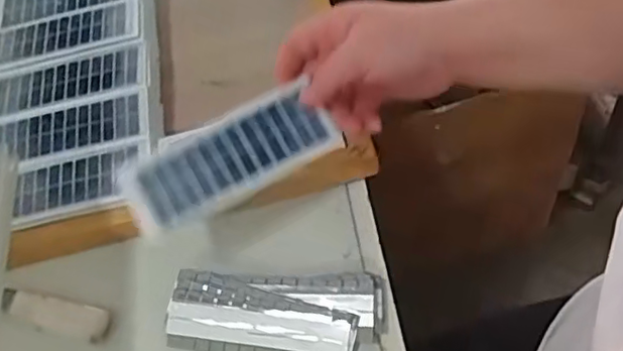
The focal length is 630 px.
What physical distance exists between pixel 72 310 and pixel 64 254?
0.164 feet

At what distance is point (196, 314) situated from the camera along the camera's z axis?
1.419ft

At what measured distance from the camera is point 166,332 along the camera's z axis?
43.5 cm

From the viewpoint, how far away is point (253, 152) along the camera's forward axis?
1.378ft

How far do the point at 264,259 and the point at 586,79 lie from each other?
25.2 cm

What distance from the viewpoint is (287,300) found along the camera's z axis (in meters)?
0.426

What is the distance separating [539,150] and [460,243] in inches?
7.41

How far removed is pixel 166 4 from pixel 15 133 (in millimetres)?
196

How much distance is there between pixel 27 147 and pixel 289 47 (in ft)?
0.778

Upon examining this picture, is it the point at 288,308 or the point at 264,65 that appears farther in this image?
the point at 264,65

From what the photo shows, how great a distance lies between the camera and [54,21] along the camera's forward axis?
1.861ft

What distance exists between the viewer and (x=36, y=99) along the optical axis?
53.2 cm

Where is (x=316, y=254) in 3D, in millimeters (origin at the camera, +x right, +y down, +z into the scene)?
(3, 58, 463)

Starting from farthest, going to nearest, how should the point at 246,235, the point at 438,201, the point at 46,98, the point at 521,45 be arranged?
the point at 438,201 > the point at 46,98 > the point at 246,235 > the point at 521,45

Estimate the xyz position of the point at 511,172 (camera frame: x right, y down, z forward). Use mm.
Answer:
(307, -4, 965)

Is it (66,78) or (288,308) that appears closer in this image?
(288,308)

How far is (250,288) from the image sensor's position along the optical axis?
0.434 m

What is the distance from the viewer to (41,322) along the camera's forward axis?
460mm

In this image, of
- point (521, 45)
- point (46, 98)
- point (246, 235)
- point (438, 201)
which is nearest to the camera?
point (521, 45)

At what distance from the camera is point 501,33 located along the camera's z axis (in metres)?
0.381

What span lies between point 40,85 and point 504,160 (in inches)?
26.28

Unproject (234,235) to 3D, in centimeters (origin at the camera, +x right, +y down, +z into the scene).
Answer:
(-5.8, 4.5, 47.1)
